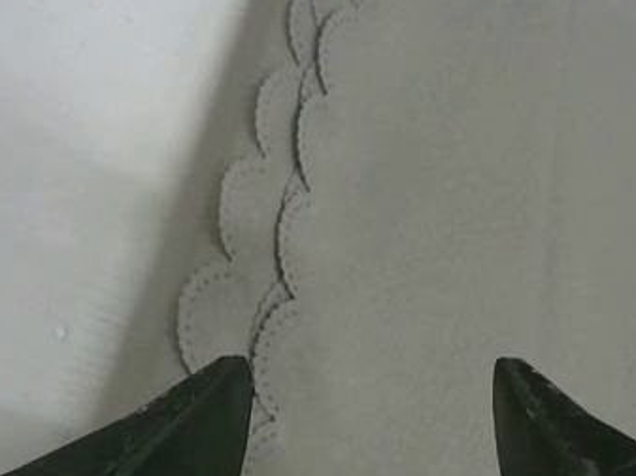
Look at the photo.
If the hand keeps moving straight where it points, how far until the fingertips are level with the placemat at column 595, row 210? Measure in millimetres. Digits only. 130
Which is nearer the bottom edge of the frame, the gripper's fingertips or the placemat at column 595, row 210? the gripper's fingertips
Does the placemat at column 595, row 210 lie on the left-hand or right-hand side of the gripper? right
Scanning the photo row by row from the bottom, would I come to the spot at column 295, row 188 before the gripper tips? no
